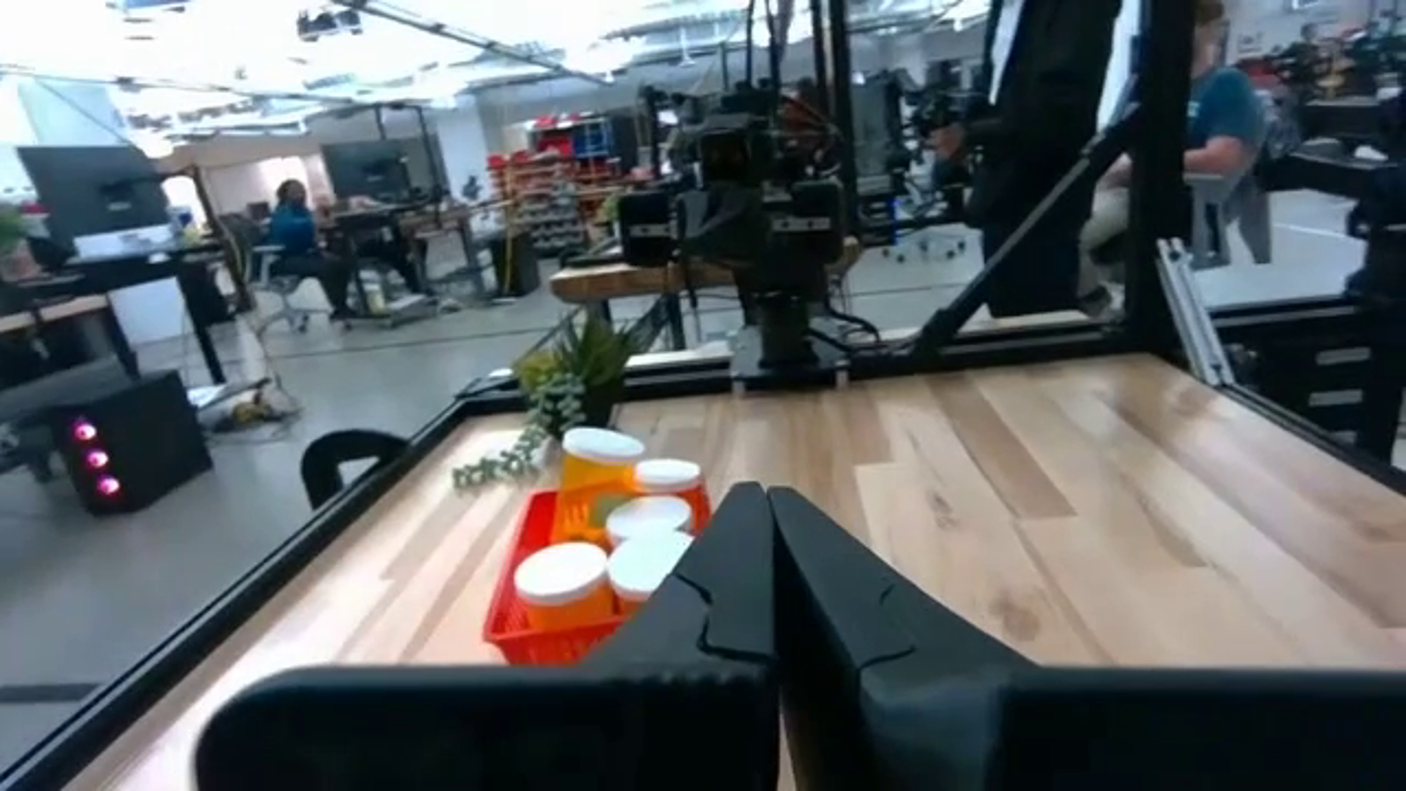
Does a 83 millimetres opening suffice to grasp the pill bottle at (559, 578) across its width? Yes.
